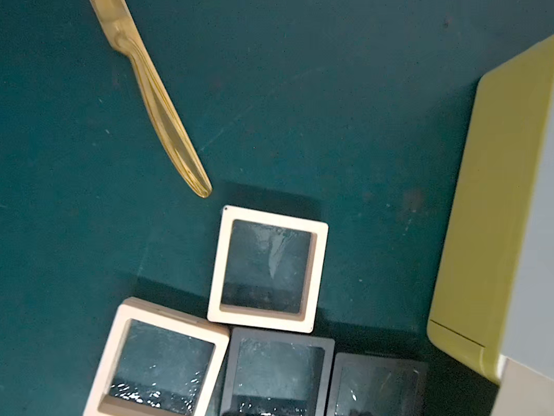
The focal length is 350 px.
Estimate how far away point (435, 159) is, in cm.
25.8
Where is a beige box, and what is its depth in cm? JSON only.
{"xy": [114, 412], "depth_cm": 21.5}
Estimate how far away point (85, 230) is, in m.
0.219
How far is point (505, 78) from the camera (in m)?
0.228
